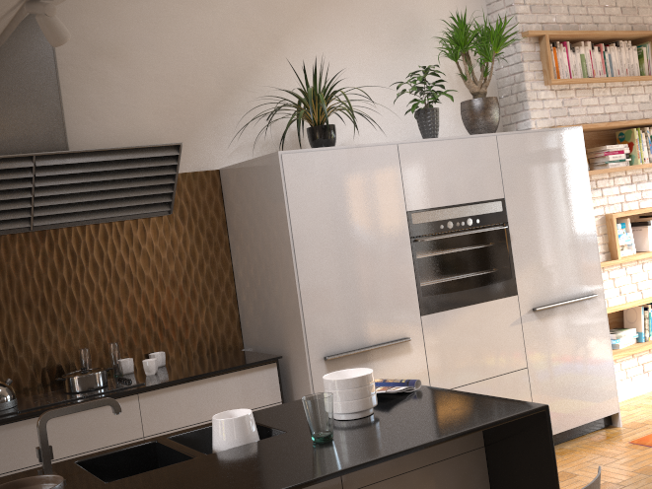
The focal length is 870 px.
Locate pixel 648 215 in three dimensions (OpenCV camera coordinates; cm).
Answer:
(255, -23, 681)

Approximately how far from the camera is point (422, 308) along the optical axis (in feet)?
16.2

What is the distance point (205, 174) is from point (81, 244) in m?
0.83

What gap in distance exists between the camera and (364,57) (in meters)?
5.76

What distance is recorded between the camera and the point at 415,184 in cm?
496

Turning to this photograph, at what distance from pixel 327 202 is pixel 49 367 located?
67.1 inches

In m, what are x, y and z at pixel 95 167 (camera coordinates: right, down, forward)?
(-1.19, -0.40, 4.57)

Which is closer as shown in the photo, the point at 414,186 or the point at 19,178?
the point at 19,178

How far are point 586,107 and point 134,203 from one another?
3.45 m

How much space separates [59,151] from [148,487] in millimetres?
2323

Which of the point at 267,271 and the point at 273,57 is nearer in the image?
the point at 267,271

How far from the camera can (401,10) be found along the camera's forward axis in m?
5.94

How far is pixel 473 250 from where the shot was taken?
5153 mm

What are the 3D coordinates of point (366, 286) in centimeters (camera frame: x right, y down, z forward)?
(22, 23, 477)

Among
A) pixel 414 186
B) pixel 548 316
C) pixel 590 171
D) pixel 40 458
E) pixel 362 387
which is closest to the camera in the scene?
pixel 40 458

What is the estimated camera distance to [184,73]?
5135mm

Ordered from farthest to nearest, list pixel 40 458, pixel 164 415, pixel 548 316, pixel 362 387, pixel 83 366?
pixel 548 316
pixel 83 366
pixel 164 415
pixel 362 387
pixel 40 458

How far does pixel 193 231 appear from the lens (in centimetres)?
512

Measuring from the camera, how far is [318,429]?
109 inches

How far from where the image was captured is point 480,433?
10.3 ft

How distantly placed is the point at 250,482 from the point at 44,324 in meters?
2.57

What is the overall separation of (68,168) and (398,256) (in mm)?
1813
